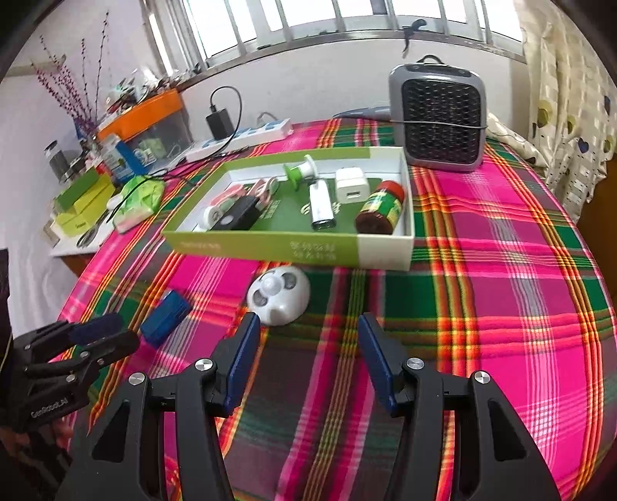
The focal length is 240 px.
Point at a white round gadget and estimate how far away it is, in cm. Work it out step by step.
Location: (278, 295)
Edges: (261, 275), (299, 316)
Apparent size = sqrt((299 - 261)**2 + (316 - 275)**2) = 56 px
Real size ~ 3.9 cm
Distance = focal length * real size / apparent size = 240 * 3.9 / 56 = 16.7 cm
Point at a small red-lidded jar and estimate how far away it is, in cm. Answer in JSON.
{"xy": [380, 214], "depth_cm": 16.6}
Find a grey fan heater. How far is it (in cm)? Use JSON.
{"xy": [437, 119], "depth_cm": 19.6}
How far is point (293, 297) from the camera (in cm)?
15.4
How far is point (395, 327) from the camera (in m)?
0.138
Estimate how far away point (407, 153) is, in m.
0.241
